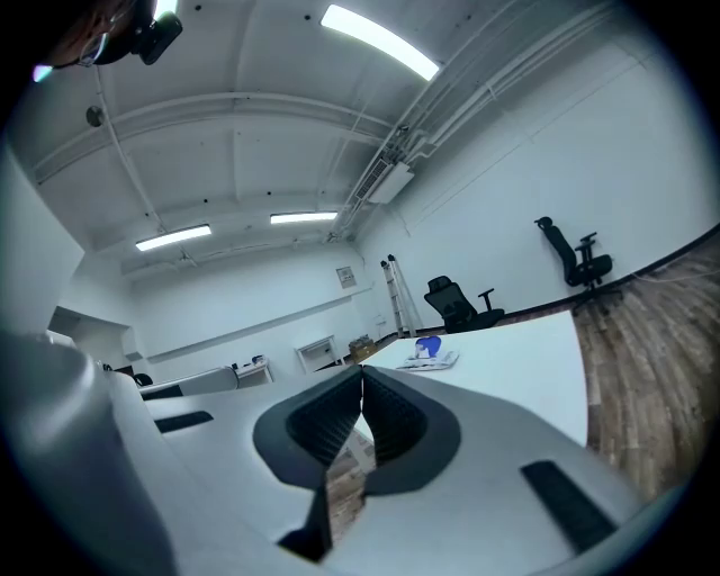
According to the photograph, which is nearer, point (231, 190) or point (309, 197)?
point (231, 190)

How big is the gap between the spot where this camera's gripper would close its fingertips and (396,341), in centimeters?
100.2

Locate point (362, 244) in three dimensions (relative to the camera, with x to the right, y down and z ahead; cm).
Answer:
(3.6, -107.5, 446.2)

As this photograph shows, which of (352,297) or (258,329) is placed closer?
(258,329)

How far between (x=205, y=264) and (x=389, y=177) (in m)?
3.946

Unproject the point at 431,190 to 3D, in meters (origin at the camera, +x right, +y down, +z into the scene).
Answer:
(1.193, -1.609, 2.571)

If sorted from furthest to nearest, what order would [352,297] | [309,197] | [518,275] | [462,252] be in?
[352,297] > [309,197] > [462,252] > [518,275]

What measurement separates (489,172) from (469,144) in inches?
21.35

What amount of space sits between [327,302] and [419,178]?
320.9 cm

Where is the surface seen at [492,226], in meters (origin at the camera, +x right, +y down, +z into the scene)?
(1.832, -0.818, 1.977)

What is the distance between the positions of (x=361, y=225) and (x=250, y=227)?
8.559ft

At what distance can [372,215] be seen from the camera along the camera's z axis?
3.881m

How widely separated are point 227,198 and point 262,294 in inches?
76.44

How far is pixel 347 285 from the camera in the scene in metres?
4.263

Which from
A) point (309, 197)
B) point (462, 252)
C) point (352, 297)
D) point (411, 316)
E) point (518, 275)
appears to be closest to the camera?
point (518, 275)

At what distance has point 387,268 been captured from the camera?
149.22 inches

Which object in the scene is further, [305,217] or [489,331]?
[305,217]

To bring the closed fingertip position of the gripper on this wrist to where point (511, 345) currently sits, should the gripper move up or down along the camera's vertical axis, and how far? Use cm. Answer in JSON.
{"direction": "down", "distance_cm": 12.6}

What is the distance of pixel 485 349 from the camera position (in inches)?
17.86

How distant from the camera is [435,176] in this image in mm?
2419

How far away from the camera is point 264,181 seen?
2235mm

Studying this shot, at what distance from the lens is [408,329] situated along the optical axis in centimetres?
333.7

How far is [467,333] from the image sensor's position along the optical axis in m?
0.652

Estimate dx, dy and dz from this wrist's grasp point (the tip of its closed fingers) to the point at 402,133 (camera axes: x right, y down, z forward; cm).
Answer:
(49.7, -188.2, 151.4)

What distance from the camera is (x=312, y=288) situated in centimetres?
381.4

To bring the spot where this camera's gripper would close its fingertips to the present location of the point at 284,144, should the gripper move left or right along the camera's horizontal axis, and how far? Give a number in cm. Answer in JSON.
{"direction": "left", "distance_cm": 104.7}

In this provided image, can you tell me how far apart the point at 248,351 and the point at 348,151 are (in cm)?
403.7
